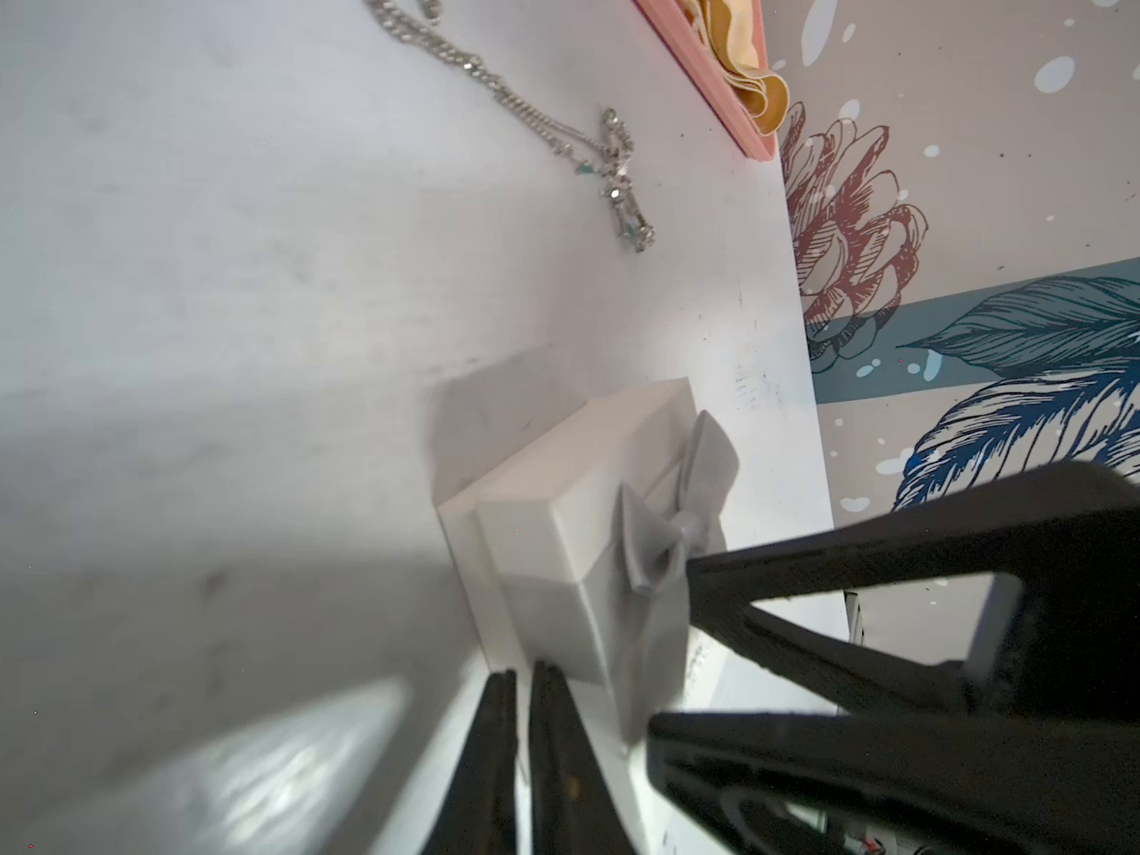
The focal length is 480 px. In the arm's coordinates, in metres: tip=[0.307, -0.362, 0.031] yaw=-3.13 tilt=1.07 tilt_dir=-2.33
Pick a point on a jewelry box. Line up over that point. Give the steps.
Jewelry box: pixel (537, 547)
Going straight down, the gripper lands at: (523, 689)
Error right in the picture ≈ -0.010 m (as if seen from straight overhead; perspective puts the point's pixel right of the landing spot)
Error up in the picture ≈ 0.026 m
Picture right, in the arm's axes = (cos(yaw), sin(yaw)) = (cos(-3.13), sin(-3.13)) = (-1.000, -0.012)
Picture up, in the arm's axes = (-sin(yaw), cos(yaw)) = (0.012, -1.000)
Move = error right * picture right + error up * picture up = -0.010 * (-1.000, -0.012) + 0.026 * (0.012, -1.000) = (0.010, -0.026) m
Goal = tip + move = (0.307, -0.362) + (0.010, -0.026) = (0.317, -0.388) m
Length of the move = sqrt(0.010^2 + (-0.026)^2) = 0.028 m
Lined up before the move (within 0.02 m)? 0.028 >= 0.02, so no
